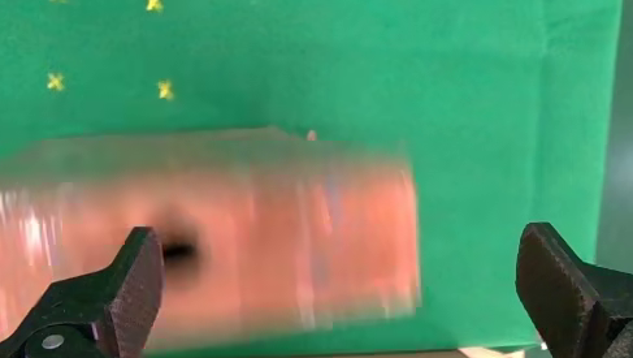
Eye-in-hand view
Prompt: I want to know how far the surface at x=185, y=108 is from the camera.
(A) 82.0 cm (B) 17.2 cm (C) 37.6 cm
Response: (C)

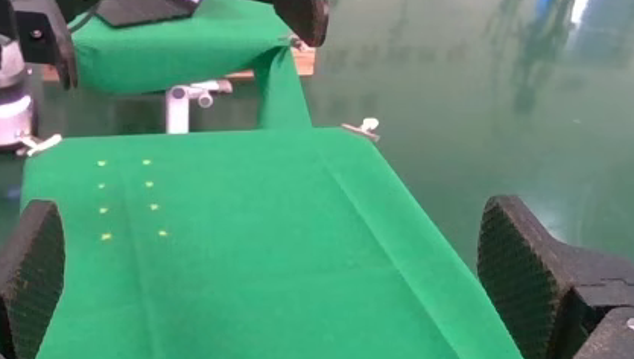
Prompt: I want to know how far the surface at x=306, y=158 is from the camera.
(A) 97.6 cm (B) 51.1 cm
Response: (A)

